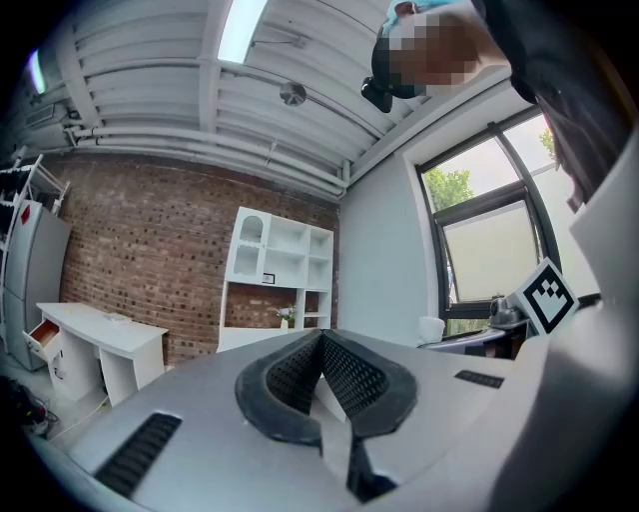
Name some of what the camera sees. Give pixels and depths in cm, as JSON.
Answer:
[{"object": "bench", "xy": [262, 335], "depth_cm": 127.5}]

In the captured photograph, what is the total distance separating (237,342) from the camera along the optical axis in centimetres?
100.7

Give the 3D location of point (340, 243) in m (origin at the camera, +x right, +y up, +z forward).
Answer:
(0.285, 0.144, 2.065)

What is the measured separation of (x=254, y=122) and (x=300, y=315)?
2162 mm

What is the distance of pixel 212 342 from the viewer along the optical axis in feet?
3.605

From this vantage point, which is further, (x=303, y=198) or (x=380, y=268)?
(x=303, y=198)

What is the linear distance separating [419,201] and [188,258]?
7.333ft

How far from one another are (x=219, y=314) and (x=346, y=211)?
1.968 metres

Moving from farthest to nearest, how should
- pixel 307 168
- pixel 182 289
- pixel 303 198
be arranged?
pixel 303 198
pixel 307 168
pixel 182 289

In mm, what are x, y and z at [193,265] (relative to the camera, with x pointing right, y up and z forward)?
(-1192, -109, 1164)

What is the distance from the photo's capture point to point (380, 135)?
1.425m

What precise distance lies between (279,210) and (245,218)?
0.592m

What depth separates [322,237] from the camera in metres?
1.770

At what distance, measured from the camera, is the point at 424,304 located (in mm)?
979

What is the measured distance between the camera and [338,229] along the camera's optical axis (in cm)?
215.9

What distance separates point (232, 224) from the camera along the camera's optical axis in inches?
56.38

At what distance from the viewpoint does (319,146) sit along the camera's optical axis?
5.507ft

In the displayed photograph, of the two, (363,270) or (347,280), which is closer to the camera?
(363,270)
